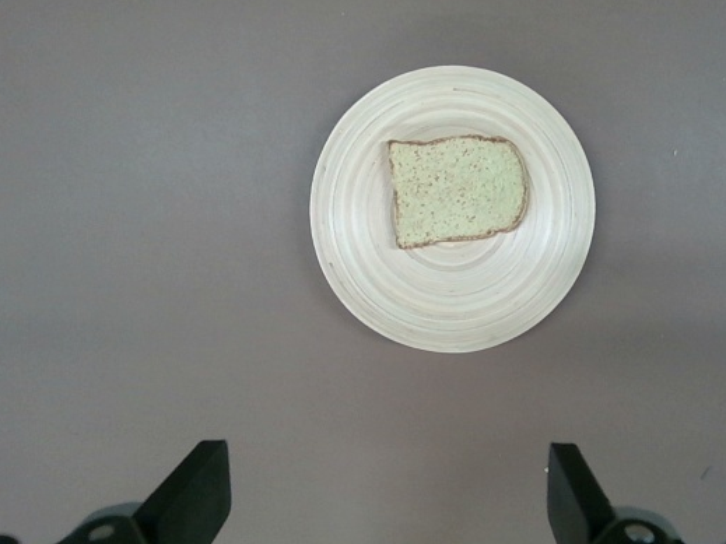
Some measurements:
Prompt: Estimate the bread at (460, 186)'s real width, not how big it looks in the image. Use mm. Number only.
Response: 143

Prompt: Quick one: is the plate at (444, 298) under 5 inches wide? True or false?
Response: false

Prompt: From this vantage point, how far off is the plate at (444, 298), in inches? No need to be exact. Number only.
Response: 24

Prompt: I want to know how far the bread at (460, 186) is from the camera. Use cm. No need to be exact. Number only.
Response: 58

